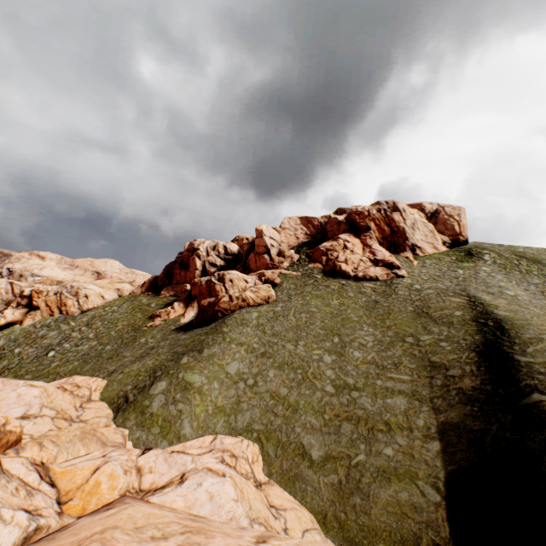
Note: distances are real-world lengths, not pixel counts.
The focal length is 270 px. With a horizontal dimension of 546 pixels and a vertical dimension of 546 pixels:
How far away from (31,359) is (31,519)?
1506 inches

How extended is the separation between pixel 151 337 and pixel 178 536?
106ft

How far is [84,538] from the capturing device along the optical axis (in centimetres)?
623

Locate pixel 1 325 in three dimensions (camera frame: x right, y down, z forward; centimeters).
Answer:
(-4529, 874, 4550)

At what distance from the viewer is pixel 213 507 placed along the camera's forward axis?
10.9 m

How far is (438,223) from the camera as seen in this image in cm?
5503

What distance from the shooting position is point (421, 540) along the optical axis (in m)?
11.9

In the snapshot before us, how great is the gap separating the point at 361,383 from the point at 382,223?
1373 inches

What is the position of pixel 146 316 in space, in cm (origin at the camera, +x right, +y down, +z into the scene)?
(-2107, 731, 4541)

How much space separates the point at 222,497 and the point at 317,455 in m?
8.00

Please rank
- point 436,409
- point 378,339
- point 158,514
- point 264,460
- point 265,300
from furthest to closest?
point 265,300 → point 378,339 → point 436,409 → point 264,460 → point 158,514

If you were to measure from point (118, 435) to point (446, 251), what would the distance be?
54529 mm

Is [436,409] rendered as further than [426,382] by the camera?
No

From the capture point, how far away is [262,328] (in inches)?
1210

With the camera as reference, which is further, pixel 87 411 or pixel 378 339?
pixel 378 339

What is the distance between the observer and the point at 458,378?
65.6ft

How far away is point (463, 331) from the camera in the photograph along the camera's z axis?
2547 centimetres

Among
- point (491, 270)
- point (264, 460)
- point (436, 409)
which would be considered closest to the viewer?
point (264, 460)

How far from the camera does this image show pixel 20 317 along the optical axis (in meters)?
47.8

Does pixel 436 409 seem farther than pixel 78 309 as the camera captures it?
No

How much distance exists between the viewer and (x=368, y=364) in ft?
81.3

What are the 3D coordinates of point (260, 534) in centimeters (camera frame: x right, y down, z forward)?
(-39, 831, 867)

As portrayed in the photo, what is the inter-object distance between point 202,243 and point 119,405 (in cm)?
4043
